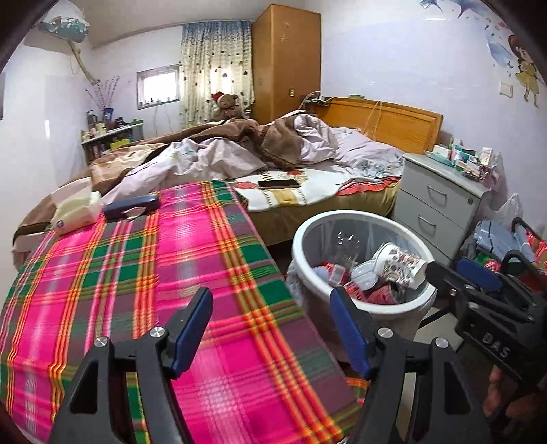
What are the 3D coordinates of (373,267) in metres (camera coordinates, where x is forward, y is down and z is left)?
(0.315, 0.050, -0.168)

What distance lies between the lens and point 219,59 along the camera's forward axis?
183.2 centimetres

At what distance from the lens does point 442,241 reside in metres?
0.629

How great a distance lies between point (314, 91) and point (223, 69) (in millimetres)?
1177

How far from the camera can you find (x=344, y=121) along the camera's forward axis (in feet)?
4.774

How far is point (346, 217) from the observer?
38.7 cm

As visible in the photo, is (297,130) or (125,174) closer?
(125,174)

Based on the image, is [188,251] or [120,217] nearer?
[188,251]

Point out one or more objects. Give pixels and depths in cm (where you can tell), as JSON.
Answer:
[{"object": "tissue pack", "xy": [78, 212]}, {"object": "unmade bed", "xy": [239, 154], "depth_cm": 86.3}, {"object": "bin", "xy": [301, 232], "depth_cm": 32.7}, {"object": "phone", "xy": [279, 184], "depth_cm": 79.4}, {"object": "plaid cloth", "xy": [136, 273], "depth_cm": 25.3}, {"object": "dark case", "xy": [131, 206], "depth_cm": 37.5}]

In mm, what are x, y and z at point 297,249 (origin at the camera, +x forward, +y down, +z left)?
(293, 18, -38)

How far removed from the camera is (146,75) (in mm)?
1662

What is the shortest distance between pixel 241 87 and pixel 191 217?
2.504 metres

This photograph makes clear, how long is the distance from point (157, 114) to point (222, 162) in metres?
2.075

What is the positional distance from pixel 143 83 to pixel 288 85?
70.09 inches

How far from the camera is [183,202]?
423 millimetres

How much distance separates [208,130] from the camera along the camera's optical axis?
0.861 meters

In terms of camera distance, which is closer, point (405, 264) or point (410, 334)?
point (410, 334)

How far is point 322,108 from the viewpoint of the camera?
1664 mm
